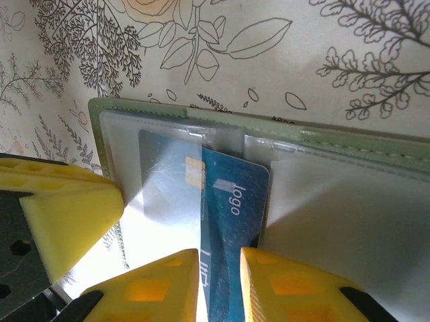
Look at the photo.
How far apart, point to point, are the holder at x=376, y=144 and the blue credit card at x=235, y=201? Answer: About 4.6 cm apart.
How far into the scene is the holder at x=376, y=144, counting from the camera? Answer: The holder at x=376, y=144 sits about 6.4 cm away.
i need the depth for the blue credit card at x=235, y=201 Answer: Close to 9.1 cm.
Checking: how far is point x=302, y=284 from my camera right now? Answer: Maybe 7.0 cm.
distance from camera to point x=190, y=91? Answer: Looks like 9.4 cm.
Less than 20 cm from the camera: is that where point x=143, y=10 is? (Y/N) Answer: Y
